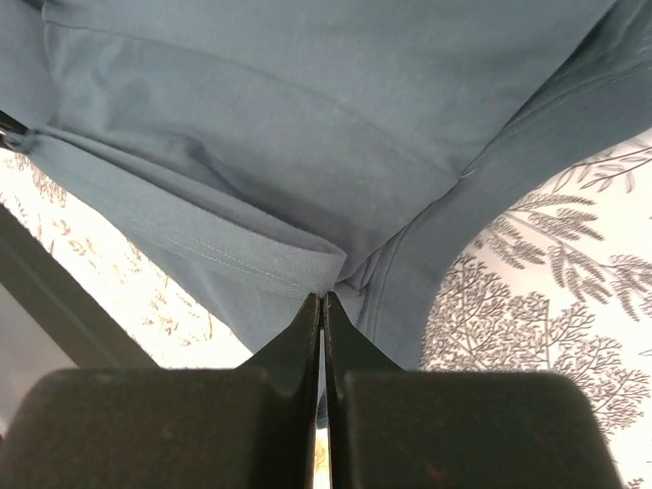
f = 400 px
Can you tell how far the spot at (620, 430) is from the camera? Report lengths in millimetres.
about 166 millimetres

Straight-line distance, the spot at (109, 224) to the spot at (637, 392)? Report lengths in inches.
about 13.0 inches

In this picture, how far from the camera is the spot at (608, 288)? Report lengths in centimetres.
about 15.0 centimetres

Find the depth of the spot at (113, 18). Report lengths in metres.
about 0.213 metres

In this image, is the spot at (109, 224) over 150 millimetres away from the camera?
yes

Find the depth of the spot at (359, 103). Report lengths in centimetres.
about 16.5 centimetres

